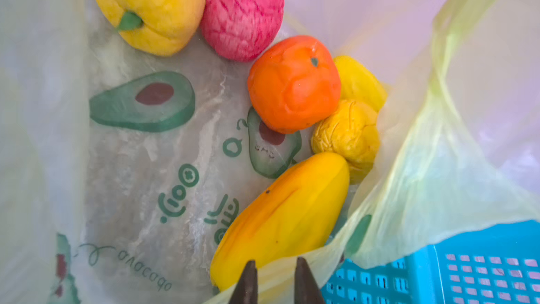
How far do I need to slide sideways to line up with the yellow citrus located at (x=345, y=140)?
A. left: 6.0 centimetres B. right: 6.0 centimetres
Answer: B.
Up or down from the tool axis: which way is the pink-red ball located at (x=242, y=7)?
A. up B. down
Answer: A.
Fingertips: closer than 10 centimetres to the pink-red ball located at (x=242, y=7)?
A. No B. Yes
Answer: A.
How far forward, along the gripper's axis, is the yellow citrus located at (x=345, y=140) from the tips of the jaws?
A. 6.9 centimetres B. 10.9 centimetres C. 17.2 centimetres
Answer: B.
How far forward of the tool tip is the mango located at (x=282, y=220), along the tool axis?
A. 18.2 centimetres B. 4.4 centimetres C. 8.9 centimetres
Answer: B.
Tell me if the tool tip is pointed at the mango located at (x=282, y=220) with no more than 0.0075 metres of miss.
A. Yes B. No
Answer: B.
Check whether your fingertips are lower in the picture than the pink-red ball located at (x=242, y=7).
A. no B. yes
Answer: B.
